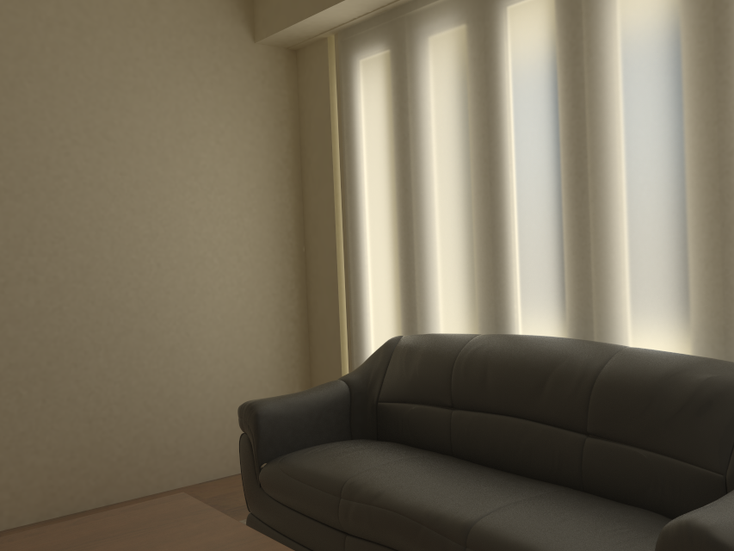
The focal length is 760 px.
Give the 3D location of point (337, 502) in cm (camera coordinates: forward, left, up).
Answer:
(288, 11, -85)

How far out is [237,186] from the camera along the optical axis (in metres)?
4.58

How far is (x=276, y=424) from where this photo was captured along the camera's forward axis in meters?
3.43

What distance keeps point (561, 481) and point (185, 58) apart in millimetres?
3094

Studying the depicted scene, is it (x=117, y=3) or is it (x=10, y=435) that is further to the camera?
(x=117, y=3)

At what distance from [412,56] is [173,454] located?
256 cm

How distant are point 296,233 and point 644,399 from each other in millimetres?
2753

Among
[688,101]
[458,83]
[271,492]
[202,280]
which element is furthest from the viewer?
[202,280]

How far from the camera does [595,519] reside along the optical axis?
233cm

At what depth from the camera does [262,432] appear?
3383 millimetres

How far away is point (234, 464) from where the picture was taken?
458 centimetres

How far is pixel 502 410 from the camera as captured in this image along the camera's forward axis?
3028 mm

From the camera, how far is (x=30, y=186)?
3858 millimetres

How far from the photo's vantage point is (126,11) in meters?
4.16

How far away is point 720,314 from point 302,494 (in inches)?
67.8

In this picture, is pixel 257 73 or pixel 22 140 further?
pixel 257 73

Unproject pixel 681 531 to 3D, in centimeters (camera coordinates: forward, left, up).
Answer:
(181, -74, -60)

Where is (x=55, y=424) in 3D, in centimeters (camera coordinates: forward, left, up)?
(394, 160, -77)

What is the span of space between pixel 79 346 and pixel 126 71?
1508 millimetres

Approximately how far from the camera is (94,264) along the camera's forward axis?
160 inches

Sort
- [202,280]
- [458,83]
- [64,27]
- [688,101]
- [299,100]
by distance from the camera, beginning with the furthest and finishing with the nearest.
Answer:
[299,100]
[202,280]
[64,27]
[458,83]
[688,101]

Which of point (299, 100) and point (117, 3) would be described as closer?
point (117, 3)

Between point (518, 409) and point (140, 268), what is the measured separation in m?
2.29
